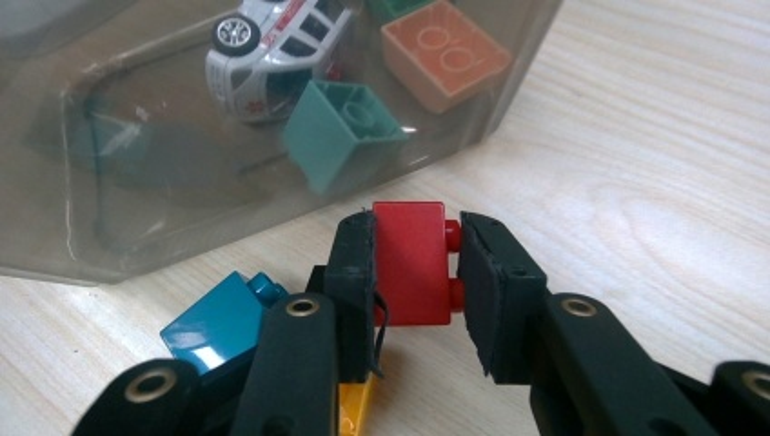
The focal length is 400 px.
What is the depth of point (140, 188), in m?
0.173
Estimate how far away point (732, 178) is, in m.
0.156
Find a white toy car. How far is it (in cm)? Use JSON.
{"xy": [276, 40], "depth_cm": 14.6}
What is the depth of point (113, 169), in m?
0.180
